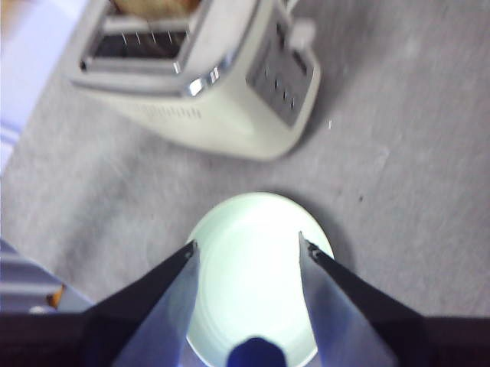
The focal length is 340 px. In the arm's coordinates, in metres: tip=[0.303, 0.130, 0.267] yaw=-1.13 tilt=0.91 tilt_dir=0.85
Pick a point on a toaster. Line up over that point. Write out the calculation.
Toaster: pixel (222, 79)
Where the gripper would land: (366, 307)
Gap right in the picture ≈ -0.065 m
Gap up in the picture ≈ 0.168 m
Picture right, in the arm's axes = (cos(yaw), sin(yaw)) = (cos(-1.13), sin(-1.13)) = (0.427, -0.904)
Picture up, in the arm's axes = (-sin(yaw), cos(yaw)) = (0.904, 0.427)
Move = gap right × picture right + gap up × picture up = -0.065 × (0.427, -0.904) + 0.168 × (0.904, 0.427) = (0.124, 0.130) m
New position = tip + move = (0.303, 0.130) + (0.124, 0.130) = (0.427, 0.260) m
Distance to move = √(0.124² + 0.130²) = 0.180 m
Lined up before moving (within 0.02 m)? 0.180 ≥ 0.02, so no
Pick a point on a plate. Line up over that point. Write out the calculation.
Plate: pixel (250, 290)
Where the gripper would land: (366, 307)
Gap right in the picture ≈ -0.127 m
Gap up in the picture ≈ 0.021 m
Picture right, in the arm's axes = (cos(yaw), sin(yaw)) = (cos(-1.13), sin(-1.13)) = (0.427, -0.904)
Picture up, in the arm's axes = (-sin(yaw), cos(yaw)) = (0.904, 0.427)
Move = gap right × picture right + gap up × picture up = -0.127 × (0.427, -0.904) + 0.021 × (0.904, 0.427) = (-0.035, 0.124) m
New position = tip + move = (0.303, 0.130) + (-0.035, 0.124) = (0.268, 0.254) m
Distance to move = √((-0.035)² + 0.124²) = 0.129 m
Lined up before moving (within 0.02 m)? 0.129 ≥ 0.02, so no
